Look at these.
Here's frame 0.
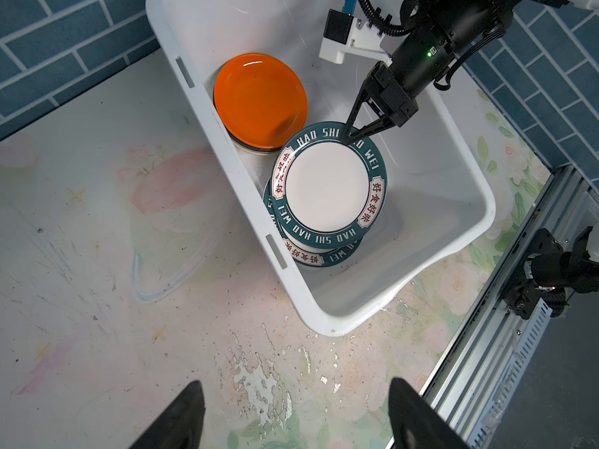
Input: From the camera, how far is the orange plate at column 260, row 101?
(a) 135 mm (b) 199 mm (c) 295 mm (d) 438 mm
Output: (d)
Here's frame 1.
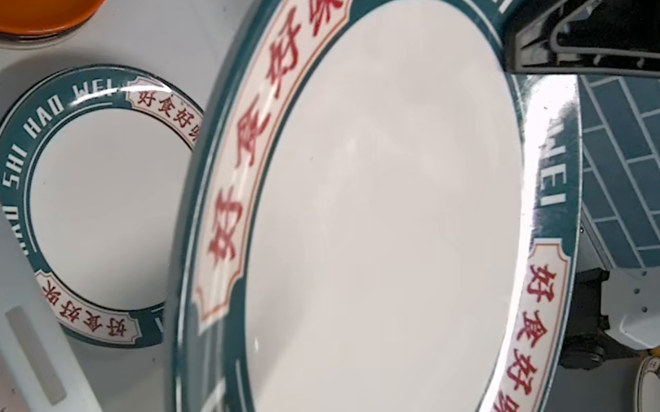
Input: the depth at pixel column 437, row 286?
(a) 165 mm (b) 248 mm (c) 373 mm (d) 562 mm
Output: (a)
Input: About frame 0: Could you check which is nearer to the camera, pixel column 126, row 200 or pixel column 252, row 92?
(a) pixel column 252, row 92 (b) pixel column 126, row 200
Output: (b)
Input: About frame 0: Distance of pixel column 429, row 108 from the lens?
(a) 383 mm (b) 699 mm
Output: (a)
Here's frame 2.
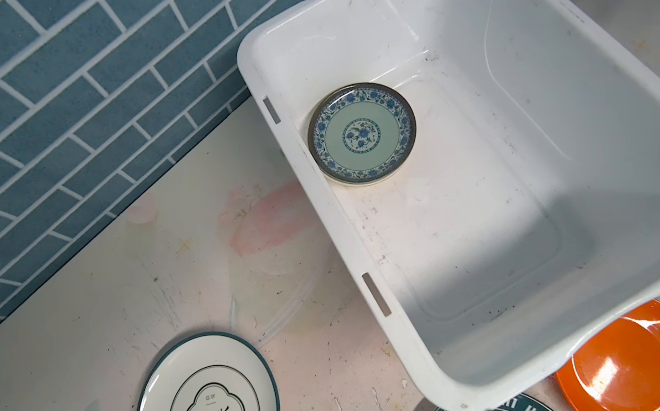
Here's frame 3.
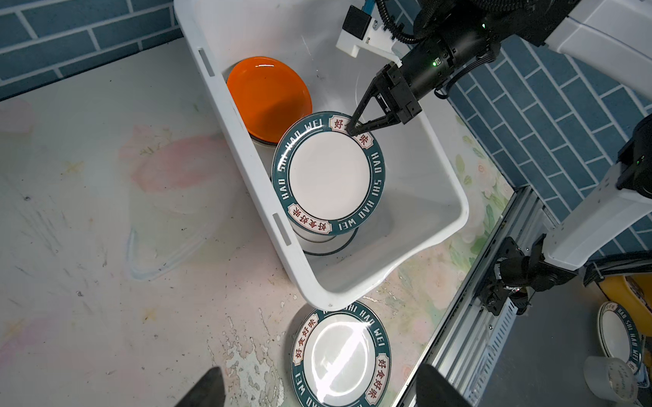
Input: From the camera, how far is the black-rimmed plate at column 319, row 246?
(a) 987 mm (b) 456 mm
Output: (b)
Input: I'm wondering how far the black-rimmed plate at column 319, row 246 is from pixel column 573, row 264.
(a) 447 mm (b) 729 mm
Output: (a)
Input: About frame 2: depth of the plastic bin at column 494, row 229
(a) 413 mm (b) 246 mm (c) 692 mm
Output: (a)
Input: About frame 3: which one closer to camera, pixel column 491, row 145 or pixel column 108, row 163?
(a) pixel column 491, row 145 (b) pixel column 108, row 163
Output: (b)
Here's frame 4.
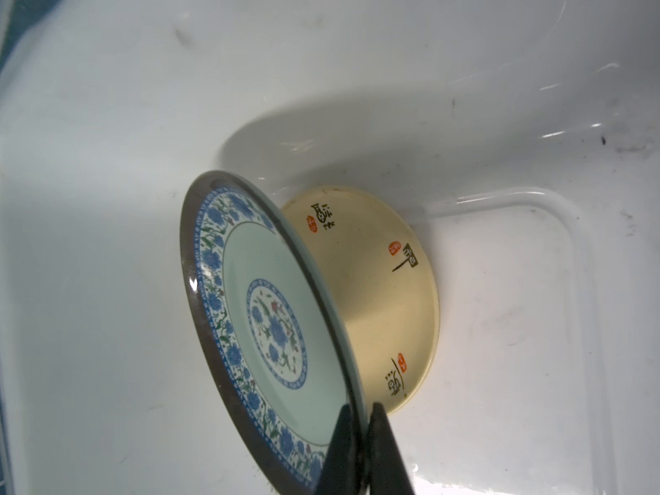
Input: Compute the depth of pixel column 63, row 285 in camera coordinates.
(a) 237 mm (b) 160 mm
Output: (b)
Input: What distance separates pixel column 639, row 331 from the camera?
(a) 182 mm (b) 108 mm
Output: (b)
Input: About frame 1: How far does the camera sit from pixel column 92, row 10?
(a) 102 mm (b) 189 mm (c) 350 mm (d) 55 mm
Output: (c)
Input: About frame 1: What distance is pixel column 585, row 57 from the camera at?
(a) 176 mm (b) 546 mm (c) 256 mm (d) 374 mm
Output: (a)
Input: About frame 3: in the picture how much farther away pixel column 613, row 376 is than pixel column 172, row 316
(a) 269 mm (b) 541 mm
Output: (a)
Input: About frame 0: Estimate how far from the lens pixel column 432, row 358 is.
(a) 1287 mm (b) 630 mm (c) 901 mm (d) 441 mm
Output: (d)
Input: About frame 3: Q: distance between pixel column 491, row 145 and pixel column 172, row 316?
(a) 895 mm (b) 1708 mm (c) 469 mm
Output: (a)
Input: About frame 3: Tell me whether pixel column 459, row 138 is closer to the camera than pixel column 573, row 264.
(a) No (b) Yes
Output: (a)
